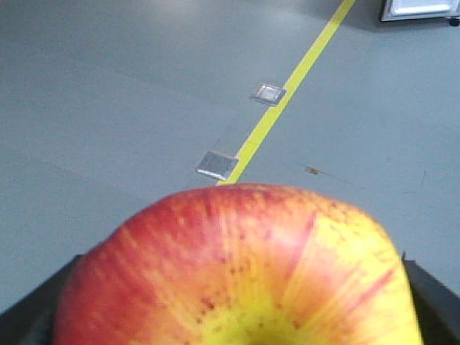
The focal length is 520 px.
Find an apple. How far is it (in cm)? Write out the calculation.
Position in the image: (244, 308)
Opposite edges: (58, 309), (413, 309)
Span in pixels = 413 - 58 = 355 px
Actual span ~ 6.3 cm
Distance from the camera = focal length * actual span / span in pixels = 520 * 6.3 / 355 = 9.2 cm
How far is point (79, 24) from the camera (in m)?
2.431
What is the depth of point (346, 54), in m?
2.271
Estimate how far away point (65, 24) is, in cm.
242.3
